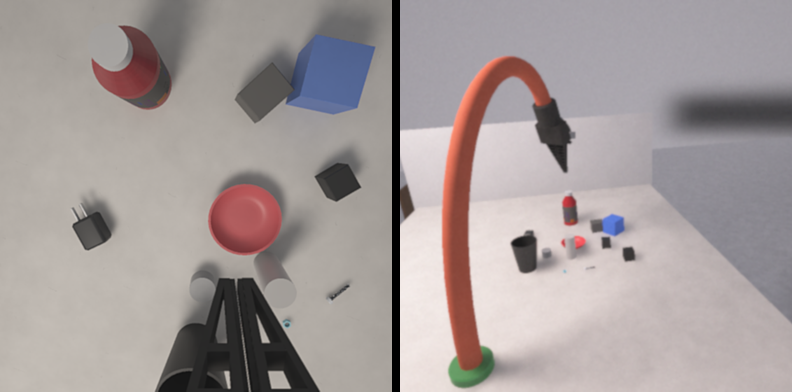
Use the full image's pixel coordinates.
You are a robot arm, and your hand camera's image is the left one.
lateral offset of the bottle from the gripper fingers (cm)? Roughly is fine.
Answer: left by 7
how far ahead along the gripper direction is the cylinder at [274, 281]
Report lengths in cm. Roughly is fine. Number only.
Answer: 14
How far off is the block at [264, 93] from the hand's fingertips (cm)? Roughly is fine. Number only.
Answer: 25
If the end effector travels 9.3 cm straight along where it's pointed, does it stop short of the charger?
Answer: Yes
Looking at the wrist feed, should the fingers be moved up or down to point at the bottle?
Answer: up
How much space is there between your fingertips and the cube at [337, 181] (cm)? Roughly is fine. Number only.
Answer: 26
